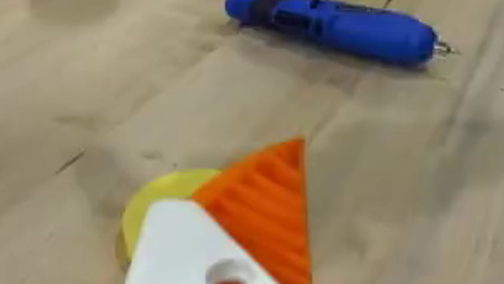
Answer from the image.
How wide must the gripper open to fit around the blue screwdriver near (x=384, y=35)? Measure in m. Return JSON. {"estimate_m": 0.040}
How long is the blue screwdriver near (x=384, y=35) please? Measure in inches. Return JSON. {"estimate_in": 9.0}
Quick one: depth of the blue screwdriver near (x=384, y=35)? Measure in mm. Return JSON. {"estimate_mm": 544}
